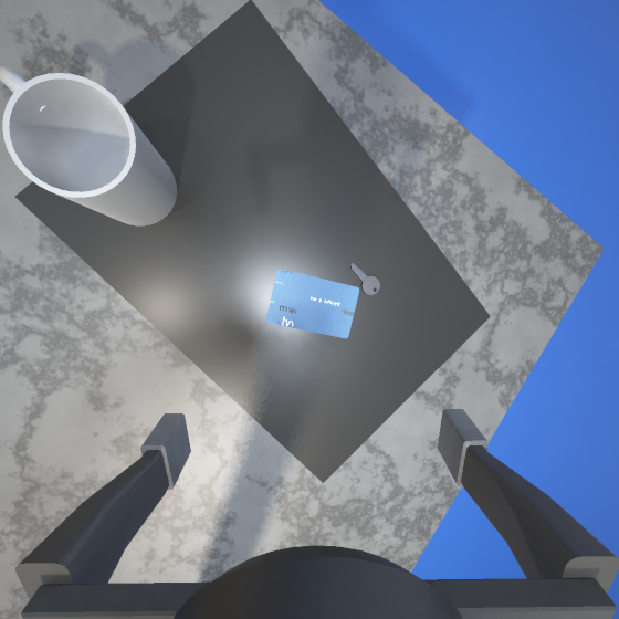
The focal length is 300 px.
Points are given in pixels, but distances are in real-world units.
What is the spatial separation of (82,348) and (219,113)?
242mm

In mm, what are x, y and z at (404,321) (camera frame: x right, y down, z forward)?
(101, 12, 319)

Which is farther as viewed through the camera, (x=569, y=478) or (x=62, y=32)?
(x=569, y=478)

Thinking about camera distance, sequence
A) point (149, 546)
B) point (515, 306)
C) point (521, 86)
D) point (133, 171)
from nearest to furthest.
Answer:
point (133, 171) → point (149, 546) → point (515, 306) → point (521, 86)

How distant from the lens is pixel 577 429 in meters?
1.599

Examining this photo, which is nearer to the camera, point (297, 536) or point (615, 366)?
point (297, 536)

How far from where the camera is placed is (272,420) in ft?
0.998

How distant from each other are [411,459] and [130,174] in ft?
1.217

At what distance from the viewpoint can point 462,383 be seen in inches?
13.44

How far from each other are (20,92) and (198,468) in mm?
308

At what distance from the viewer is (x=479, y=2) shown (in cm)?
126.3

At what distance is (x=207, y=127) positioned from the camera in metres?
0.266

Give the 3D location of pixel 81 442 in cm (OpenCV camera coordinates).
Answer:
(-20.9, 12.2, 27.4)

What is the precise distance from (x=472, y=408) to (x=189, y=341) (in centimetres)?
32.0

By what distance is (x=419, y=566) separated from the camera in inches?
59.18

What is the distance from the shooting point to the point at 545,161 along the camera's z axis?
1399mm

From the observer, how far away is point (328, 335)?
30.6cm

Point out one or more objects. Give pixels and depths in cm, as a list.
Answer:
- mug [85,147]: 22.4 cm
- key [366,281]: 30.3 cm
- card [312,304]: 29.8 cm
